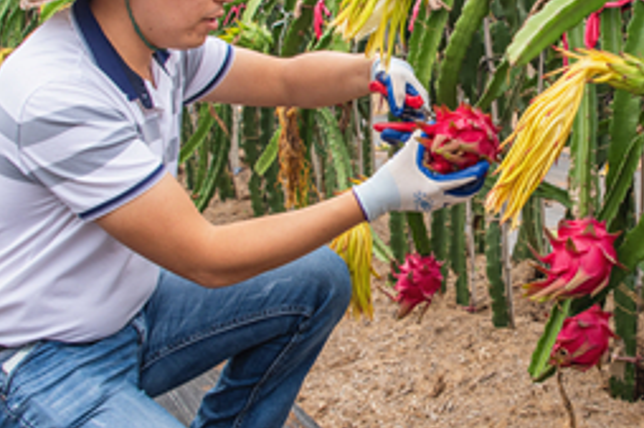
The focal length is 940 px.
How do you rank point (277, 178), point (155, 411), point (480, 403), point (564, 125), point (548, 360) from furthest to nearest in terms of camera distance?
point (277, 178) > point (480, 403) > point (155, 411) > point (548, 360) > point (564, 125)

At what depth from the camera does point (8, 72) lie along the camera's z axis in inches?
54.3

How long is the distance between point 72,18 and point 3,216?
31cm

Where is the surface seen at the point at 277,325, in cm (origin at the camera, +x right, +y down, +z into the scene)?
(-7, 19, 164)

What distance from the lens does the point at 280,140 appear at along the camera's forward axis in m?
2.19

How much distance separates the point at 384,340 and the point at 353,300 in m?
0.53

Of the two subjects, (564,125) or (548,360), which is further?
(548,360)

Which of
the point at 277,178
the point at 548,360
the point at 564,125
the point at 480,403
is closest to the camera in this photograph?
the point at 564,125

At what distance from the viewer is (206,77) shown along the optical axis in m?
1.71

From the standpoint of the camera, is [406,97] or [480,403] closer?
[406,97]

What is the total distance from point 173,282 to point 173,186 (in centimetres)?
42

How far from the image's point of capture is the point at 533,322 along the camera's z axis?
7.01ft

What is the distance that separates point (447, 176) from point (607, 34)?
29 cm

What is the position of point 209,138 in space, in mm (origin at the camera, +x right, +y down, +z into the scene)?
(-346, -243, 3037)

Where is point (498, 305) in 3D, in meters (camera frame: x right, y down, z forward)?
(0.39, 0.20, 2.08)

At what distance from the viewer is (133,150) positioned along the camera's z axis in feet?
4.31

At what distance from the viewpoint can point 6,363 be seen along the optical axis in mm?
1456

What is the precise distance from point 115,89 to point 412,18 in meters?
0.49

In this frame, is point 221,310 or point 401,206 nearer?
point 401,206

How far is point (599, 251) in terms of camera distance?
1.09 meters

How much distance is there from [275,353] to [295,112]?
0.63 m

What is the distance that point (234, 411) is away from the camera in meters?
1.72

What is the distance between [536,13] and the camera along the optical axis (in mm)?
1057
